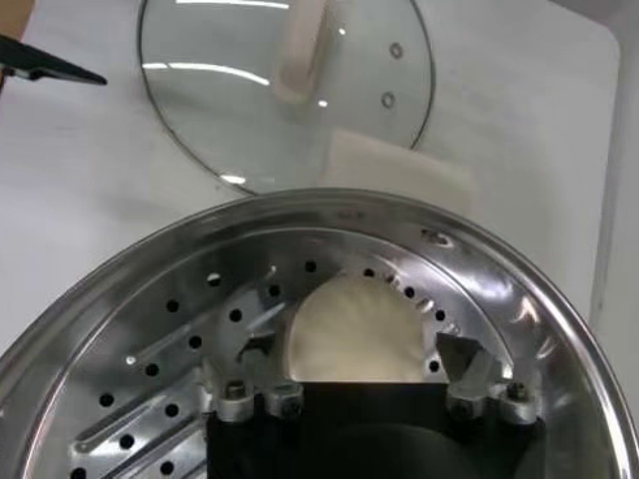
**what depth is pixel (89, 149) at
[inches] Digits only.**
14.6

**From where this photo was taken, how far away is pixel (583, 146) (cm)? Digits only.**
46.7

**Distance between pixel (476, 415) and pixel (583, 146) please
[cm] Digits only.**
44.1

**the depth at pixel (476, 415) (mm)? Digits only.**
141

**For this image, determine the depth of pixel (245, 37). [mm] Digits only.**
401

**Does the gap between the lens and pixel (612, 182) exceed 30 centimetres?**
Yes

